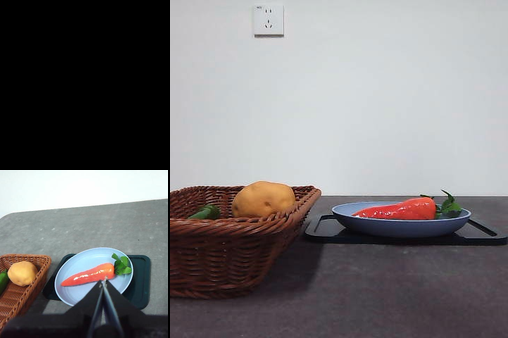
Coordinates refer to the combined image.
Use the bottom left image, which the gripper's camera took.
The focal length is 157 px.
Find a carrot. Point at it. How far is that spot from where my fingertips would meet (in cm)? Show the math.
Where the fingertips would meet: at (104, 291), depth ≈ 12.3 cm
Carrot: at (88, 275), depth ≈ 38.4 cm
Forward = object depth − fingertip depth = 38.4 − 12.3 = 26.1 cm
Right of the fingertips ≈ -3.7 cm
Down from the fingertips ≈ 2.4 cm
Distance = √(forward² + right² + down²) = √(26.1² + (-3.7)² + 2.4²) = 26.5 cm
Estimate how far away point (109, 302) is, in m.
0.094
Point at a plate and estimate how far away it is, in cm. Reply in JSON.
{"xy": [76, 262], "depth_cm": 45.4}
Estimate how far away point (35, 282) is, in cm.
37.4
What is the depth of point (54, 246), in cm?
58.1
